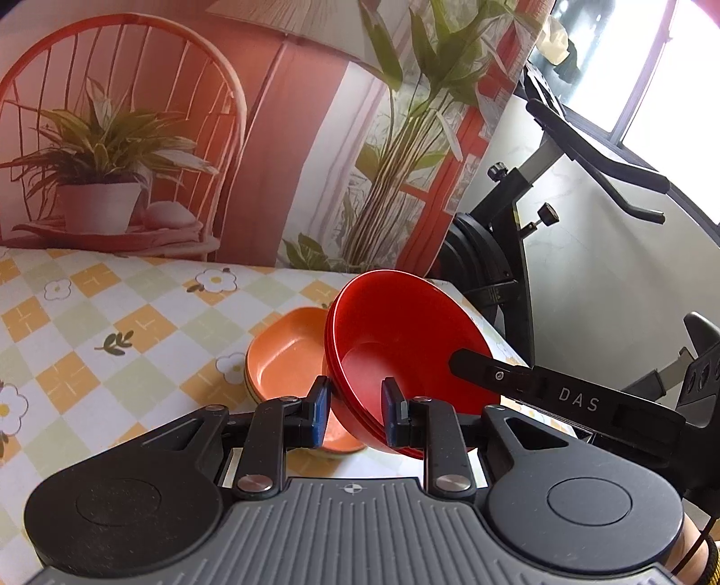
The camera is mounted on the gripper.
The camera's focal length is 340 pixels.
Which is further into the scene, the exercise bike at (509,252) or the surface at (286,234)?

exercise bike at (509,252)

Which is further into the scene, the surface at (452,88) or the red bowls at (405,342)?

surface at (452,88)

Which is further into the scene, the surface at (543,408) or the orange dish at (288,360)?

orange dish at (288,360)

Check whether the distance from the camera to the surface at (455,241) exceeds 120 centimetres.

No

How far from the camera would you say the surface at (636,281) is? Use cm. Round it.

72

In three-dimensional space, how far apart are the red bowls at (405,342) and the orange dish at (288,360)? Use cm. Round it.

16

